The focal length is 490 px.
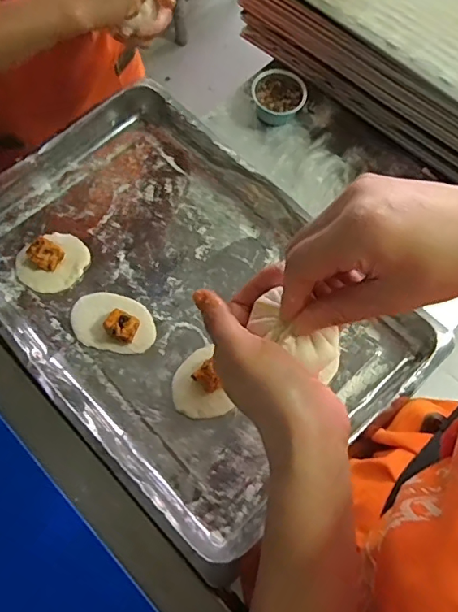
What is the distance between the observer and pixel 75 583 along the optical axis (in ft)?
2.08

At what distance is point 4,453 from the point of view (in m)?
0.69

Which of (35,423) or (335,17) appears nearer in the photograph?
(35,423)

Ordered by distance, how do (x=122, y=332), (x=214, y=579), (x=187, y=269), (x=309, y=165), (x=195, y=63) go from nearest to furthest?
(x=214, y=579)
(x=122, y=332)
(x=187, y=269)
(x=309, y=165)
(x=195, y=63)

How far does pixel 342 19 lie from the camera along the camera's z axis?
68.1cm

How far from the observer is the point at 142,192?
71.6 centimetres

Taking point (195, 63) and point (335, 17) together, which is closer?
point (335, 17)

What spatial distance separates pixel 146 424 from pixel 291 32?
619 millimetres

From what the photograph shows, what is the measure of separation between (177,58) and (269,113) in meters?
1.27

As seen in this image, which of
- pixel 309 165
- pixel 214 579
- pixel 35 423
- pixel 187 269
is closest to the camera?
pixel 214 579

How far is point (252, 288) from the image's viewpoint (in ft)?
1.05

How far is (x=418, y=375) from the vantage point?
0.57 meters

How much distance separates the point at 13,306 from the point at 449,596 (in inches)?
23.01

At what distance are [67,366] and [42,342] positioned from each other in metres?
0.05

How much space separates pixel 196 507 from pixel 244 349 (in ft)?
1.13

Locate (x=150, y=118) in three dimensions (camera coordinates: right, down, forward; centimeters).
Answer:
(-12.0, -28.5, 74.4)

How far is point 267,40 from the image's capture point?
2.639 ft

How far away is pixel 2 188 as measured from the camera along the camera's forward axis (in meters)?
0.70

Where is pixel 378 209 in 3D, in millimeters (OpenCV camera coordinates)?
(70, -45, 234)

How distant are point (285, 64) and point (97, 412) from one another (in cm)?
62.0

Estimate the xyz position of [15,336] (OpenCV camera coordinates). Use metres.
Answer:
(-0.264, 0.038, 0.586)

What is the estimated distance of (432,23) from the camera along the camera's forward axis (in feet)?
2.18

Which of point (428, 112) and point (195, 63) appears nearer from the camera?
point (428, 112)
